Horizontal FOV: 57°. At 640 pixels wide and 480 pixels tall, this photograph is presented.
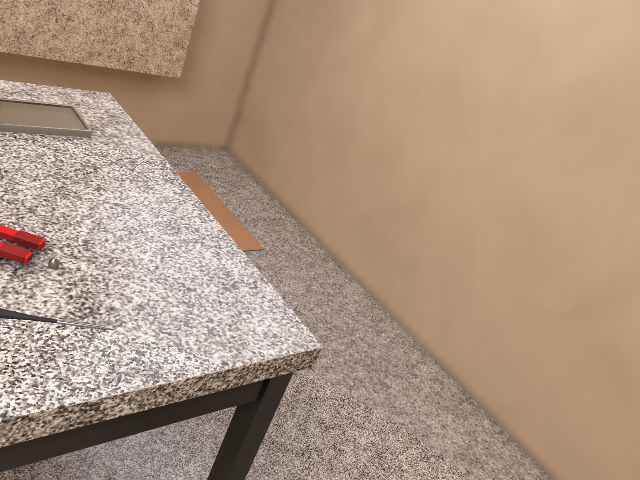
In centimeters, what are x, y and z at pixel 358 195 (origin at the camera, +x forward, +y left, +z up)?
(268.3, -17.7, 20.5)

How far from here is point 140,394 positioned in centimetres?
80.3

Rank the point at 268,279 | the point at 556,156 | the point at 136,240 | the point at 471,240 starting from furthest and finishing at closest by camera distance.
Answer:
the point at 268,279 → the point at 471,240 → the point at 556,156 → the point at 136,240

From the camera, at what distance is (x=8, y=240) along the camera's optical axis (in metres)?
0.959

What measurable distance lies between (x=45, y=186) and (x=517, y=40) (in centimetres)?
165.3

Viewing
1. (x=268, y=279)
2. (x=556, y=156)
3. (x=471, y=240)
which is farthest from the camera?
(x=268, y=279)

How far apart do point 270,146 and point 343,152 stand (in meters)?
0.573

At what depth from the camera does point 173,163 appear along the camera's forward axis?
308.0cm

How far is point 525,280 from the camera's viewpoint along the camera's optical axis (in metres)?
2.082

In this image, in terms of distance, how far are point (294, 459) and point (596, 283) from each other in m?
1.111

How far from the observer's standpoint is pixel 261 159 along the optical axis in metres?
3.229

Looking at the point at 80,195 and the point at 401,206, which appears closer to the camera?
the point at 80,195

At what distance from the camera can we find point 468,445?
2039 millimetres

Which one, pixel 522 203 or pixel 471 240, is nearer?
pixel 522 203

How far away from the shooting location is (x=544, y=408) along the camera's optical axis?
6.734 feet

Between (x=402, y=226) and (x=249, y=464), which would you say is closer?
(x=249, y=464)

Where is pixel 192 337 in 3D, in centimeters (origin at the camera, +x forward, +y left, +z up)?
(92.0, 20.1, -15.4)

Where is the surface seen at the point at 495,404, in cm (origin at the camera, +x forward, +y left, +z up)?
(219.9, -66.2, -62.0)

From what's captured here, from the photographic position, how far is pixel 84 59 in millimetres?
2536

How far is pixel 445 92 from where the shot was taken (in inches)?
90.46

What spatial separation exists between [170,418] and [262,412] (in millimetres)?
190

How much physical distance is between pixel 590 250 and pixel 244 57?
6.880ft

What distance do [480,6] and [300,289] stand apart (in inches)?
51.79
